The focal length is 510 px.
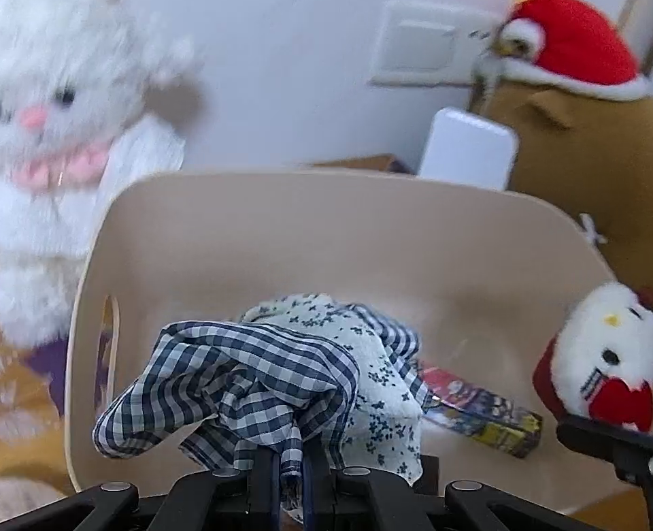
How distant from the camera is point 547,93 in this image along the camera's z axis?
406 mm

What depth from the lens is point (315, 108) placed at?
17.92 inches

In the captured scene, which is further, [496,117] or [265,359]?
[496,117]

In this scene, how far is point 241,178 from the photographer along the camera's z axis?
0.869 feet

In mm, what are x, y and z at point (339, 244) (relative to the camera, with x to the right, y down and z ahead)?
(8, -13, 312)

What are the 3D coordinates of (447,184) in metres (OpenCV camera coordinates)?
(0.072, -0.049, 0.294)

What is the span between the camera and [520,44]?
16.94 inches

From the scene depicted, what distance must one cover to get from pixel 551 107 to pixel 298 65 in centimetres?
22.2

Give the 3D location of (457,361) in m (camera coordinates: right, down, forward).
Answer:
(0.095, 0.067, 0.351)

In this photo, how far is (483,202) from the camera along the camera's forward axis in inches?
12.02

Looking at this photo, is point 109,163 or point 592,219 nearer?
point 109,163

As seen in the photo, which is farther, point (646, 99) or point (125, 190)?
point (646, 99)

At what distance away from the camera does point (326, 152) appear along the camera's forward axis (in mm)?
505

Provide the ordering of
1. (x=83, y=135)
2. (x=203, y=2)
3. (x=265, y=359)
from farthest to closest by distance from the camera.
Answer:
(x=203, y=2) → (x=83, y=135) → (x=265, y=359)

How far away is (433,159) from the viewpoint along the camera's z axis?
14.00 inches

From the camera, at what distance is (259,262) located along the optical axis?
30.9cm

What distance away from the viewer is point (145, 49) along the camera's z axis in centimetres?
25.7

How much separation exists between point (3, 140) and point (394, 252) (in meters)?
0.24

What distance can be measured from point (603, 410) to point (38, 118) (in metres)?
0.28

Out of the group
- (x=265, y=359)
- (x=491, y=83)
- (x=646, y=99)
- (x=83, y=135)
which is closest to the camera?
(x=265, y=359)

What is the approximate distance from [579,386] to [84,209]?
25.3 cm

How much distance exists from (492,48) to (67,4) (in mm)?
409

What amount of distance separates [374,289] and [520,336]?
0.11m
